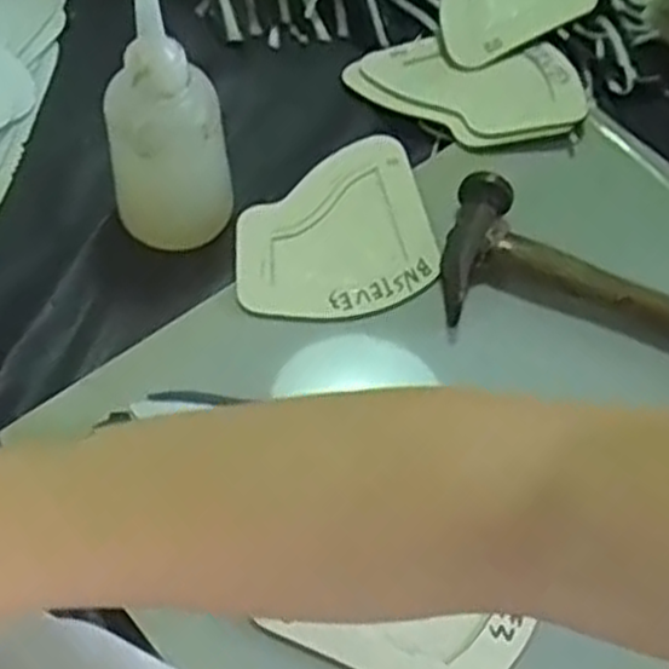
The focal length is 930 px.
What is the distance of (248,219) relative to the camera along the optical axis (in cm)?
52.5

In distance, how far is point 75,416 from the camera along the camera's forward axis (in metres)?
0.46

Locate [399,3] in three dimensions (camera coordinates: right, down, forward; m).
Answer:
(0.045, -0.225, 0.645)

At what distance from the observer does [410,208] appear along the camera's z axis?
1.778ft

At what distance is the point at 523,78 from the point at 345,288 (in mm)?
201

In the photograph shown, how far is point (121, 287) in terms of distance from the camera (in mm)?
523

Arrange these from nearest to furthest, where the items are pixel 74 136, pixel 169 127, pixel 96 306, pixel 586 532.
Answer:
pixel 586 532
pixel 169 127
pixel 96 306
pixel 74 136

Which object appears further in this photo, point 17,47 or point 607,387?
point 17,47

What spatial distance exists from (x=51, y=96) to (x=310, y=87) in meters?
0.17

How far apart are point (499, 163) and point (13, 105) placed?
0.983 feet

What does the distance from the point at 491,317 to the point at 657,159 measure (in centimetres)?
16.8

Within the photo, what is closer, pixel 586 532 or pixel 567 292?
pixel 586 532

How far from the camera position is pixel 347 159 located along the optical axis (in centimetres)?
55.7

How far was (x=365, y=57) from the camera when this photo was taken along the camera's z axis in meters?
0.62

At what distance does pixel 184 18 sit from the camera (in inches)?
25.68

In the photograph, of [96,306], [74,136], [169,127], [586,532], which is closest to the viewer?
[586,532]

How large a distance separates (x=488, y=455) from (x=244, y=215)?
300 millimetres

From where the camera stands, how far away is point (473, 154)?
575 mm

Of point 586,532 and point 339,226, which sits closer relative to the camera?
point 586,532

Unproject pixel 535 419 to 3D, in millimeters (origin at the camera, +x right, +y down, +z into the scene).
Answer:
(58, 25, 269)

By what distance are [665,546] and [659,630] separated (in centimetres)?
2.9

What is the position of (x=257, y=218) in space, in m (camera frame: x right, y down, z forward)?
(-0.043, -0.065, 0.525)

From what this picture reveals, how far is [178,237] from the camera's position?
20.24 inches
